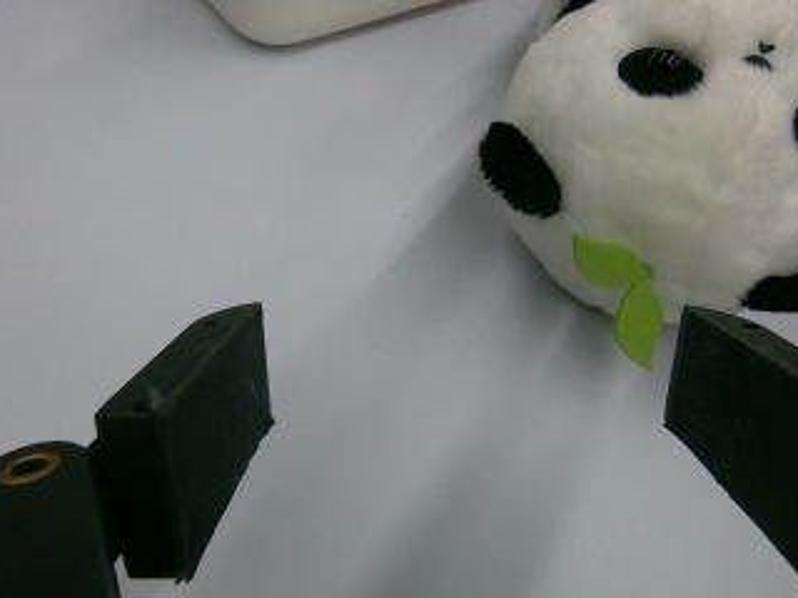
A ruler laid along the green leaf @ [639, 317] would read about 27 mm.
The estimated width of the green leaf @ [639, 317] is 17 mm.
